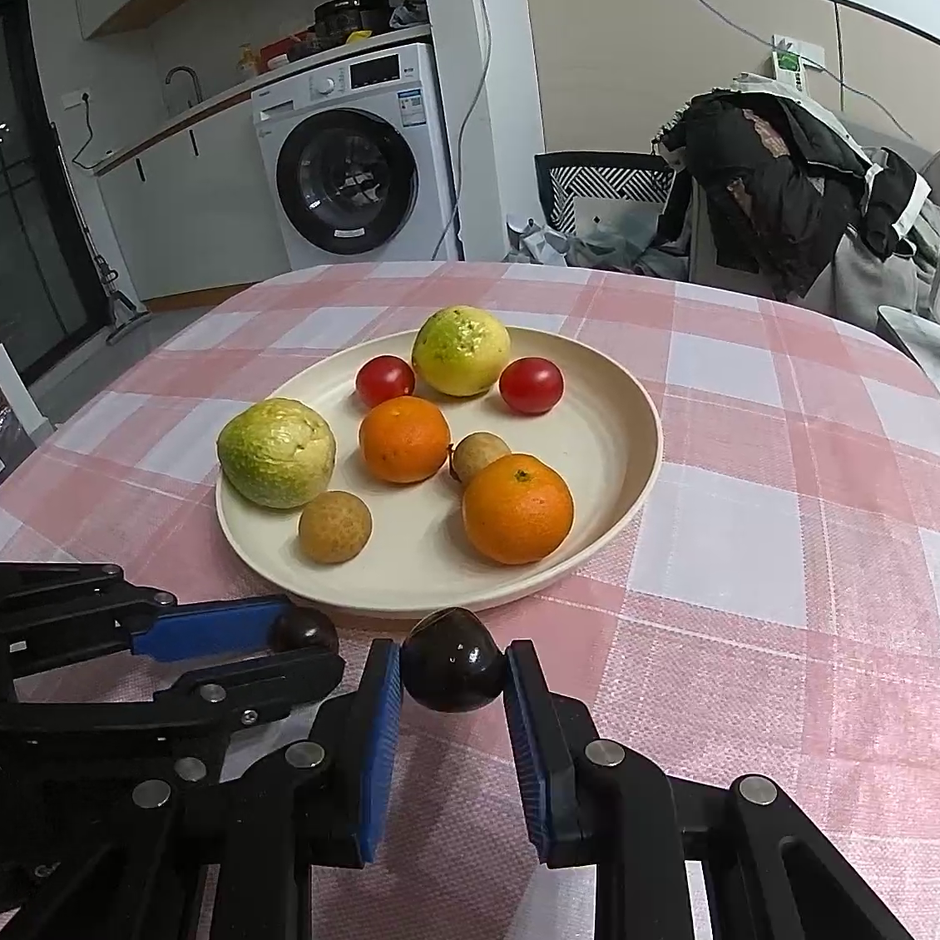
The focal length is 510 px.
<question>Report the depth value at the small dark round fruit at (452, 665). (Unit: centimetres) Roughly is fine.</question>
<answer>12 cm.</answer>
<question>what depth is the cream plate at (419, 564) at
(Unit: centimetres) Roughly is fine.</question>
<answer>21 cm.</answer>
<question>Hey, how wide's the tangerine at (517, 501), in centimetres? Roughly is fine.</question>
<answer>4 cm.</answer>
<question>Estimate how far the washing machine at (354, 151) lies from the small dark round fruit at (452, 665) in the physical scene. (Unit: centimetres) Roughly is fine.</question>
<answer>178 cm.</answer>
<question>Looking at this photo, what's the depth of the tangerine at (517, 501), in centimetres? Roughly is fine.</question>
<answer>18 cm.</answer>
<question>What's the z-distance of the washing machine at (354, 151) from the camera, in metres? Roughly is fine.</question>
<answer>1.32 m.</answer>
